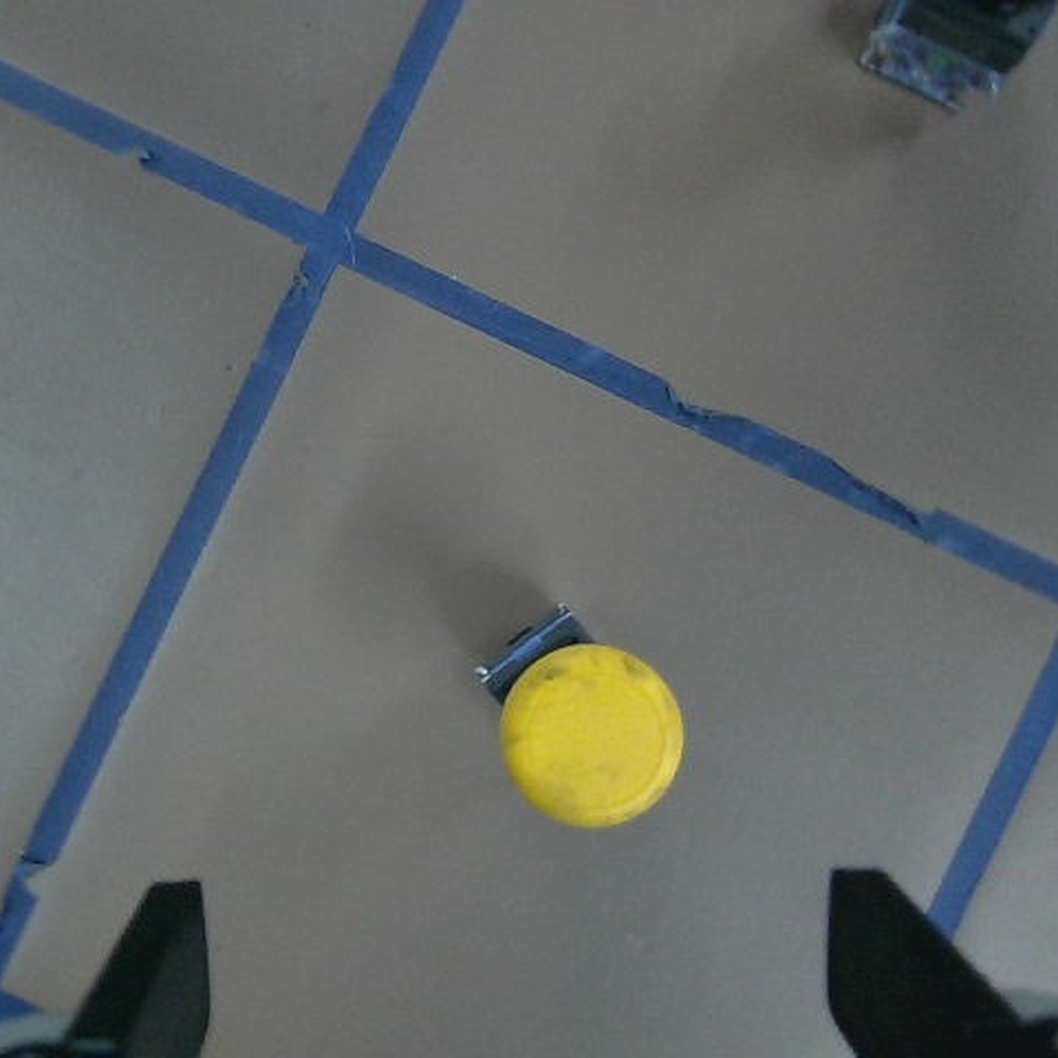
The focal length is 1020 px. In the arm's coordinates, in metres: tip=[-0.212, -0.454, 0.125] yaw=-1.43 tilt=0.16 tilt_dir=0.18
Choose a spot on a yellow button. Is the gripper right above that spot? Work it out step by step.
Yellow button: pixel (594, 726)
Spot straight below the gripper: (482, 769)
Error right in the picture ≈ 0.021 m
Error up in the picture ≈ 0.021 m
Picture right, in the arm's axes = (cos(yaw), sin(yaw)) = (cos(-1.43), sin(-1.43)) = (0.140, -0.990)
Picture up, in the arm's axes = (-sin(yaw), cos(yaw)) = (0.990, 0.140)
Move = error right * picture right + error up * picture up = 0.021 * (0.140, -0.990) + 0.021 * (0.990, 0.140) = (0.024, -0.018) m
Goal = tip + move = (-0.212, -0.454) + (0.024, -0.018) = (-0.188, -0.472) m
Distance to move = sqrt(0.024^2 + (-0.018)^2) = 0.030 m
Lined up (within 0.02 m)? 0.030 >= 0.02, so no
